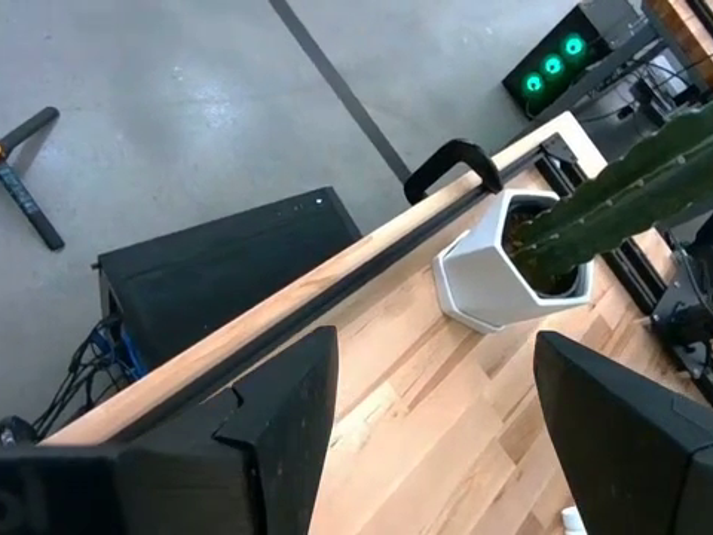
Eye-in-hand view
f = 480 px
Find how much deeper the surface at (548, 231) is than the surface at (297, 400) in this image. Reply in plain English.
Roughly 37.9 cm farther from the camera.
Is the surface at (149, 189) or the surface at (476, 211) the nearer one? Reply in plain English.
The surface at (476, 211) is nearer.
How far from the camera would you say the surface at (684, 391) is? Reply in plain English.
71.4 cm from the camera.
I want to know how far the surface at (149, 189) is from the surface at (297, 400). Reply in plain English.
Somewhere around 142.2 cm.
